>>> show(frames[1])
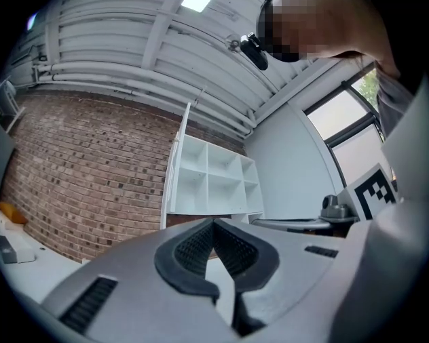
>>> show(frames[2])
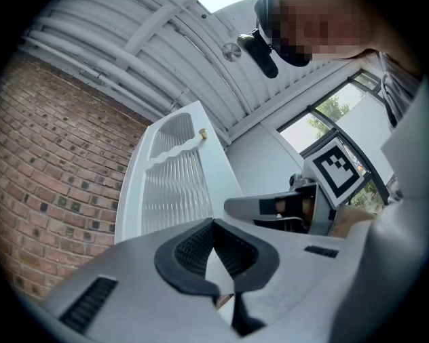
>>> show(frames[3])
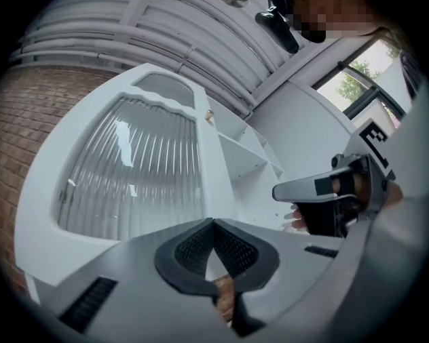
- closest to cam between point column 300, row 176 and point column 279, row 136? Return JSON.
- {"estimate": "point column 300, row 176"}
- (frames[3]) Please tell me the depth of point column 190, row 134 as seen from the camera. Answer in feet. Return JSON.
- {"estimate_ft": 0.7}
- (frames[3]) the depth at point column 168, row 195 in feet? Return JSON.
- {"estimate_ft": 0.4}
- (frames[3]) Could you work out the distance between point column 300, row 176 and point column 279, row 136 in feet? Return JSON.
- {"estimate_ft": 1.8}
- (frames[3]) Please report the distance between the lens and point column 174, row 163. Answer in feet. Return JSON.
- {"estimate_ft": 0.5}
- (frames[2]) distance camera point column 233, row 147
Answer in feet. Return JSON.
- {"estimate_ft": 6.0}
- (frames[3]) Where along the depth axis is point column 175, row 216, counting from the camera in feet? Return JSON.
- {"estimate_ft": 0.4}
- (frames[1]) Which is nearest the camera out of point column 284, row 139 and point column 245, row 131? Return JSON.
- {"estimate": "point column 284, row 139"}
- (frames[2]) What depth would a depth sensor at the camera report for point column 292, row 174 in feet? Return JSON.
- {"estimate_ft": 3.6}
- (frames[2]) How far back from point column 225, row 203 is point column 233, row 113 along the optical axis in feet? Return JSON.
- {"estimate_ft": 4.9}
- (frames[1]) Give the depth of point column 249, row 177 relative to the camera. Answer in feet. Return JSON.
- {"estimate_ft": 4.2}
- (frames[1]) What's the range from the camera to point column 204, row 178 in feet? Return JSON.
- {"estimate_ft": 2.8}
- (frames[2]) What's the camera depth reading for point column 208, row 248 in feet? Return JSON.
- {"estimate_ft": 0.3}
